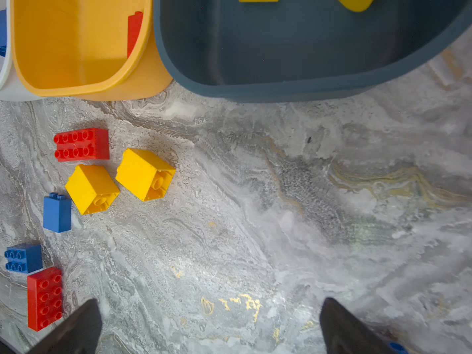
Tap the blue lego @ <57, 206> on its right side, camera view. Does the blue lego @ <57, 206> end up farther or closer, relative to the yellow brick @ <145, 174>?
Farther
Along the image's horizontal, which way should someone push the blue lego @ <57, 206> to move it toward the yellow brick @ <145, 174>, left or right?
Right
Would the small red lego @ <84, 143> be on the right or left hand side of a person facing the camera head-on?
Right
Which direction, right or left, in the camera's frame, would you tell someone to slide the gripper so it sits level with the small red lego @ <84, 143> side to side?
Left
